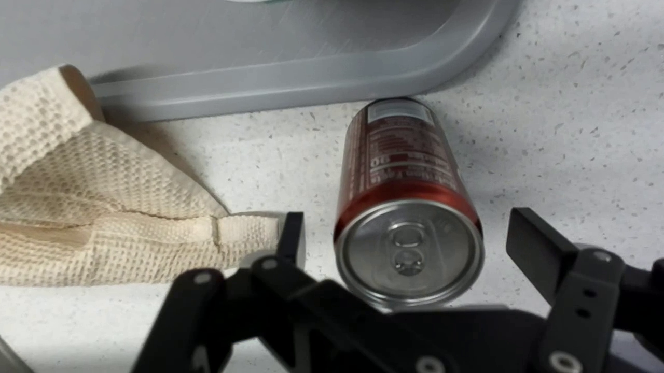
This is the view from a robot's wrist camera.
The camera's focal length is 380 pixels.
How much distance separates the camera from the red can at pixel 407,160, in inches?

5.8

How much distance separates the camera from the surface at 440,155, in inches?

6.2

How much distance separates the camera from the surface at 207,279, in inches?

4.1

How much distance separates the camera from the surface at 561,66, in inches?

7.8

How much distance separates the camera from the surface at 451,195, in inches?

5.2

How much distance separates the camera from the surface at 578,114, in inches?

8.3

